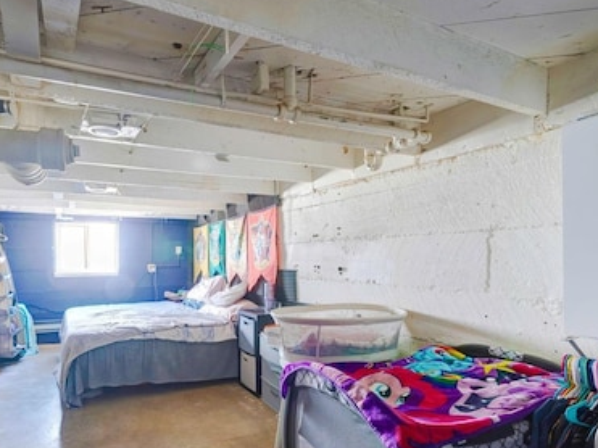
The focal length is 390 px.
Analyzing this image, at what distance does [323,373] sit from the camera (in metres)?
1.63

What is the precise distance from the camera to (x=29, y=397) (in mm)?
3297

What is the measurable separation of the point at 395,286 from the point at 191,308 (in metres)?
3.00

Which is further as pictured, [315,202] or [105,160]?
[315,202]

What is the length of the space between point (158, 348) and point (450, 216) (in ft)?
9.19

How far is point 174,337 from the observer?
3.65 meters

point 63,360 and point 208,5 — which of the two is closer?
point 208,5

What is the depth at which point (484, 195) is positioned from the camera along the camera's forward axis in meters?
2.35

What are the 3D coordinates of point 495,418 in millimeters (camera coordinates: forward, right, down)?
(1389, 621, 643)

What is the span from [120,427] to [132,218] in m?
4.44

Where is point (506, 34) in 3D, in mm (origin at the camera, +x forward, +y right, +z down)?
(1732, 774, -728)

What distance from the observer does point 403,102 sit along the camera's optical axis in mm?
2405

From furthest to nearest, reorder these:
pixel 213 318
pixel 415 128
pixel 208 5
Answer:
pixel 213 318
pixel 415 128
pixel 208 5

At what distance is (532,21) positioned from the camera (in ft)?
5.40

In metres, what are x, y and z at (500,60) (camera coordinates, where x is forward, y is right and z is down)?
(1.88, 0.82, -0.69)

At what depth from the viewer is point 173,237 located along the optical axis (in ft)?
22.7

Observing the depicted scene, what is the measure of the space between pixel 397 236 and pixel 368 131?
828 mm

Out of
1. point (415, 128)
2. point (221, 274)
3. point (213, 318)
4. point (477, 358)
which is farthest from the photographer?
point (221, 274)

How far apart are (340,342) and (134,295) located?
219 inches

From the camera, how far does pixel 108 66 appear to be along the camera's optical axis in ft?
4.91

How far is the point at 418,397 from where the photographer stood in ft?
5.13

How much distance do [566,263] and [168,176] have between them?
316 cm
